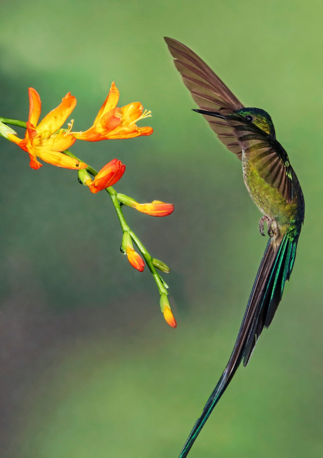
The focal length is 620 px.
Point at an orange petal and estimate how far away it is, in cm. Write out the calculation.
Position in the image: (60, 160)
Edge pixels: (37, 153), (85, 167)
Span in pixels = sqrt((85 - 37)^2 + (167 - 153)^2) = 50 px
Physical span: about 1.9 cm
Distance = focal length * physical span / span in pixels = 620 * 1.9 / 50 = 23.6 cm
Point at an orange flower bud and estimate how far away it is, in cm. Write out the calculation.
Position in the image: (155, 208)
Edge pixels: (133, 207), (173, 209)
Span in pixels = sqrt((173 - 133)^2 + (209 - 207)^2) = 40 px
Physical span: about 1.7 cm
Distance = focal length * physical span / span in pixels = 620 * 1.7 / 40 = 26.4 cm
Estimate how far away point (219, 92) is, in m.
0.309
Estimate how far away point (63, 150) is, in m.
0.230
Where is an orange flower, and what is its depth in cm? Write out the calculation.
Position in the image: (48, 134)
Edge pixels: (34, 89), (53, 164)
Span in pixels = sqrt((53 - 34)^2 + (164 - 89)^2) = 77 px
Physical span: about 2.9 cm
Distance = focal length * physical span / span in pixels = 620 * 2.9 / 77 = 23.4 cm
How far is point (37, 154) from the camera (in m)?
0.232
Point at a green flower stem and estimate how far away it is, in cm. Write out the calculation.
Position in the image: (117, 209)
Edge pixels: (0, 116), (166, 293)
Span in pixels = sqrt((166 - 0)^2 + (293 - 116)^2) = 243 px
Physical span: about 9.9 cm
Distance = focal length * physical span / span in pixels = 620 * 9.9 / 243 = 25.3 cm
